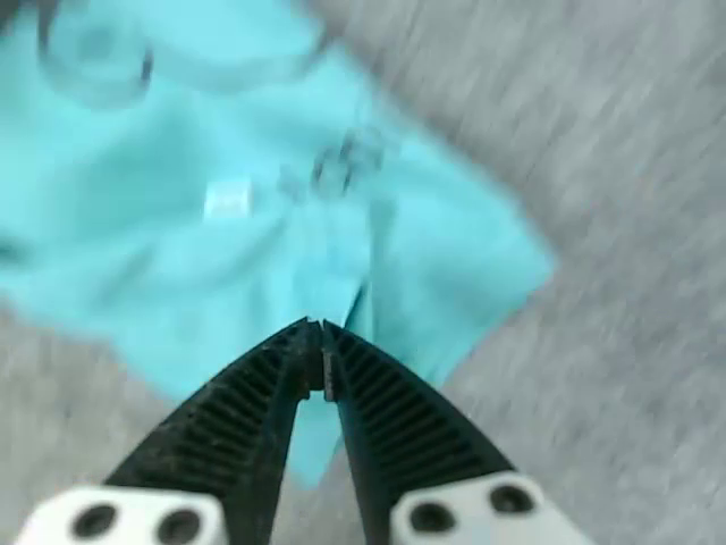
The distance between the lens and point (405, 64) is 16.7 cm.
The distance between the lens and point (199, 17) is 15.8 cm.
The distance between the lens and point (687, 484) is 24.5 cm.
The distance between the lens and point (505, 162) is 18.2 cm.
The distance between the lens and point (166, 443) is 8.9 cm.
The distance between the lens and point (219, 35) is 16.0 cm.
